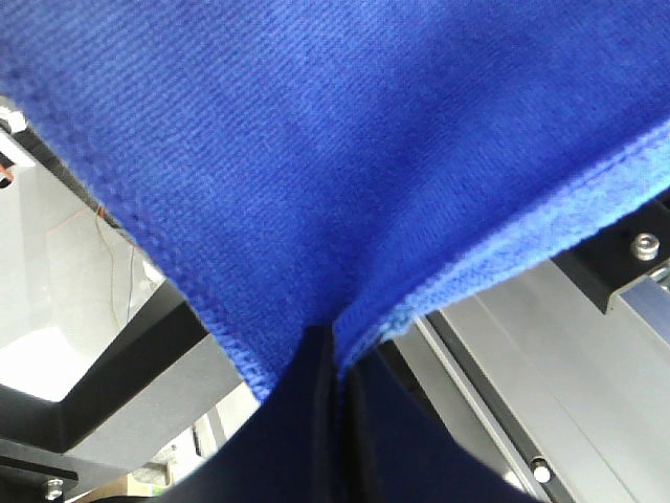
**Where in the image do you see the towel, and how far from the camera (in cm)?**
<345, 156>, 12 cm

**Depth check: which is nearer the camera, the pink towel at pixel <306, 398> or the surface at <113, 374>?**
No pink towel visible

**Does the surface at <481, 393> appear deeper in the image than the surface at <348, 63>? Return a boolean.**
True

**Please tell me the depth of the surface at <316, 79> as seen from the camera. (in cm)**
12

